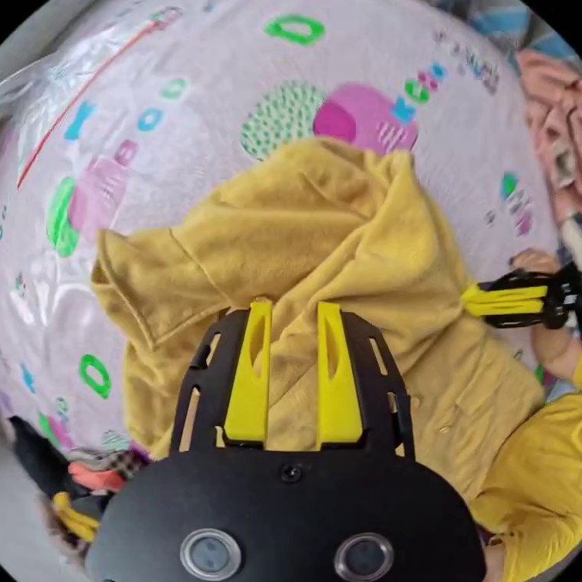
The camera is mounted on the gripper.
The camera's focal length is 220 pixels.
Q1. What's nearer the camera in this picture, the point at (x=302, y=211) or the point at (x=149, y=215)?
A1. The point at (x=302, y=211)

Q2. From where the camera stands, is the point at (x=147, y=268) or the point at (x=178, y=336) closer?
A2. The point at (x=147, y=268)

Q3. Compute the norm of the vector from the point at (x=147, y=268) to the point at (x=231, y=261).
A3. About 8.3 centimeters

Q4. i need the depth for the point at (x=269, y=272)
A4. About 20.9 centimeters

Q5. In this picture, how far from the camera is the point at (x=231, y=261)?
A5. About 19.8 centimeters

Q6. Please determine how far apart the point at (x=302, y=211) and the point at (x=149, y=215) are.
A6. About 19.5 centimeters

Q7. Depth reading at the point at (x=133, y=224)?
A7. About 23.4 centimeters

